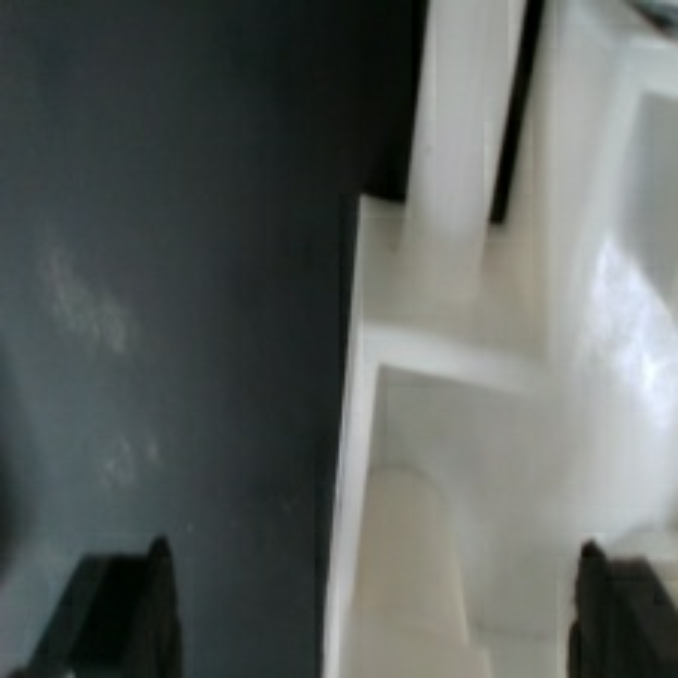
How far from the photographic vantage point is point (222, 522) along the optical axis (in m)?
0.13

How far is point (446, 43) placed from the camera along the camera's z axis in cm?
7.4

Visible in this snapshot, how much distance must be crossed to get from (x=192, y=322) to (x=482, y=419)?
0.232 ft

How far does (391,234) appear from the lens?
0.310ft

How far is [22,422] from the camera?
125 mm

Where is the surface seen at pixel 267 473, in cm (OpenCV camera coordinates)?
(-2.0, 2.1, 12.7)

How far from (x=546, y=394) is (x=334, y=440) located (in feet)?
0.17

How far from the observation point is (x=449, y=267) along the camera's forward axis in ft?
0.28

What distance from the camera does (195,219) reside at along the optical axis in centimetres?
10.6

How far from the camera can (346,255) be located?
0.11 meters

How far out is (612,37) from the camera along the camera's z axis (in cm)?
6.7

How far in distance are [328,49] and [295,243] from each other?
0.082 feet

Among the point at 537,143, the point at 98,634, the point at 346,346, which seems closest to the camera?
the point at 98,634

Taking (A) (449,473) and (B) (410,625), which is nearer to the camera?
(B) (410,625)

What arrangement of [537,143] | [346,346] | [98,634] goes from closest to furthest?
1. [98,634]
2. [537,143]
3. [346,346]

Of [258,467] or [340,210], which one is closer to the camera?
[340,210]

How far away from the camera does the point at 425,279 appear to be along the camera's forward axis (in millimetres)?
85

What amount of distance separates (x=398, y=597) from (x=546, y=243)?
5.0 centimetres

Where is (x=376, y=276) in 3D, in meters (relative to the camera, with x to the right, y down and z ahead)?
(0.006, -0.006, 0.085)

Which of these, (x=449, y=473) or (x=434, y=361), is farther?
(x=449, y=473)

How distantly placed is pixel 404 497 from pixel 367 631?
0.98 inches

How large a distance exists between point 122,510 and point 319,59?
0.295 feet

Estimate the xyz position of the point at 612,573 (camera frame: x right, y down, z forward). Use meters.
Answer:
(0.042, 0.021, 0.075)
